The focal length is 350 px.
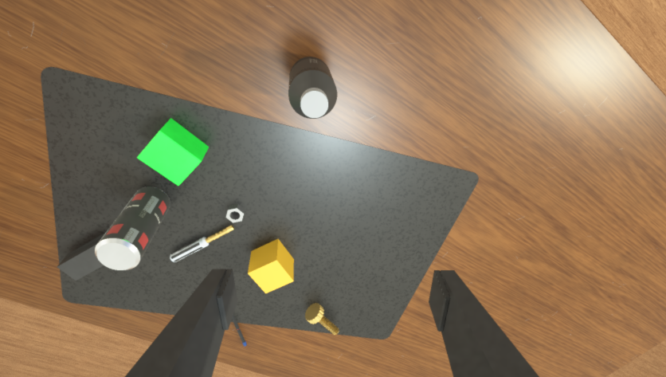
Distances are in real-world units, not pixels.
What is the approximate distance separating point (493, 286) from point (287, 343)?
1.504 ft

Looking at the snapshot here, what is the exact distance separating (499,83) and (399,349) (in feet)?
2.018

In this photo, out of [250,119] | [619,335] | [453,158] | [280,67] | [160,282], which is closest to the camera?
[280,67]

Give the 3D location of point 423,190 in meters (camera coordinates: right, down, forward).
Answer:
(0.153, 0.003, 0.591)

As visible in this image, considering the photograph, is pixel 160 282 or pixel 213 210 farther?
pixel 160 282

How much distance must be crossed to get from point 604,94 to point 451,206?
282 mm

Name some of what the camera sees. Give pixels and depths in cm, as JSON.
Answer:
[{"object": "block", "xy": [174, 152], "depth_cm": 46.3}, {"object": "screwdriver", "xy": [197, 245], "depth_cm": 58.5}, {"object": "nut", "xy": [234, 217], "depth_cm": 57.5}, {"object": "bottle", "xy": [311, 88], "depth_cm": 38.1}, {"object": "cube", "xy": [271, 266], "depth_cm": 57.3}, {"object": "bolt", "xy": [316, 316], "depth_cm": 67.5}]

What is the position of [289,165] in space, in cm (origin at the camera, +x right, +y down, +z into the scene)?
(-6.8, -3.6, 54.4)

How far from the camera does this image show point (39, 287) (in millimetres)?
621

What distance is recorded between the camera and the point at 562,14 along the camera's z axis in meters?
0.470

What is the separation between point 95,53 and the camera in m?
0.440

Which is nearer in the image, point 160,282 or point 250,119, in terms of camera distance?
point 250,119

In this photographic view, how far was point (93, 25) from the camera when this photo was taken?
1.393 ft

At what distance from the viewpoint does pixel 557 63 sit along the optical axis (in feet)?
1.650

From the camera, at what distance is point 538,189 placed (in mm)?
614

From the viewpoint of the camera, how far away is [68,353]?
204.3 centimetres

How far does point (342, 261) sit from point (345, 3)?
42.8 centimetres

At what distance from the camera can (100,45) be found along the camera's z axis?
0.436m
